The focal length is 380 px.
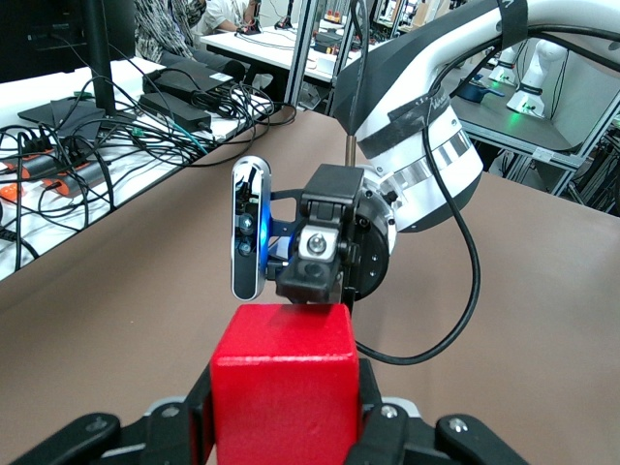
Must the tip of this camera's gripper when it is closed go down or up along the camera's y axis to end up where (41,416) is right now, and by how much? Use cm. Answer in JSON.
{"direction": "down", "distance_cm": 11.3}

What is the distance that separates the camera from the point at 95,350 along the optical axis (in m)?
0.433

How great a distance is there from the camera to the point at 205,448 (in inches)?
5.13

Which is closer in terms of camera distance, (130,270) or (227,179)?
(130,270)

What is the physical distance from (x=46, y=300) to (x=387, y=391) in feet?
1.463

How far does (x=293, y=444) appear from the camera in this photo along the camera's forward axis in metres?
0.119

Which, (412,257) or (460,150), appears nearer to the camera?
(460,150)

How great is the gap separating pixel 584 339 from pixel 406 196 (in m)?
0.529

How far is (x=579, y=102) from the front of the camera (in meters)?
1.927

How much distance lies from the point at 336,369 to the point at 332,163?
3.116ft

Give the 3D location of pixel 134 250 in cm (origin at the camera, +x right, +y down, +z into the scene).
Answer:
(-27.7, 2.1, 58.0)

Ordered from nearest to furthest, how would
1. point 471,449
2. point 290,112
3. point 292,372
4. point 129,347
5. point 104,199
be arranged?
point 471,449 → point 292,372 → point 129,347 → point 104,199 → point 290,112

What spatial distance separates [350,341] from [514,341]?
0.589 meters

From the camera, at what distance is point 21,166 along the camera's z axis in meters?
0.606

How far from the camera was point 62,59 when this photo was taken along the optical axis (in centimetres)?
81.4

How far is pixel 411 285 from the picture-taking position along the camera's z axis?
2.173ft

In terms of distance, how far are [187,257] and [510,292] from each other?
1.947 feet

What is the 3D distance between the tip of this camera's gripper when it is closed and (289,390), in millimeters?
49

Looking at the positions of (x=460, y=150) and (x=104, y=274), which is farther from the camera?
(x=104, y=274)

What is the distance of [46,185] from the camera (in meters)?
0.656

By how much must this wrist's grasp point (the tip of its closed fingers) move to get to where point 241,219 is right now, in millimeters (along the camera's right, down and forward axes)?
(-32, -72, 58)

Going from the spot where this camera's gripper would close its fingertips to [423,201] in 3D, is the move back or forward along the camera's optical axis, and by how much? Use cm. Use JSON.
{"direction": "forward", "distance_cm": 19.0}

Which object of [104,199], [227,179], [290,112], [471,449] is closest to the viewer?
[471,449]

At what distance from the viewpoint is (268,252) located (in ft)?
0.767

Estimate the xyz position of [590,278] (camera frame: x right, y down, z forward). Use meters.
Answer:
(0.617, 0.093, 0.828)

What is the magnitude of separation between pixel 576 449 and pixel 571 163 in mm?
1723

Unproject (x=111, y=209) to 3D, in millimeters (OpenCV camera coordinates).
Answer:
(-356, -48, 661)
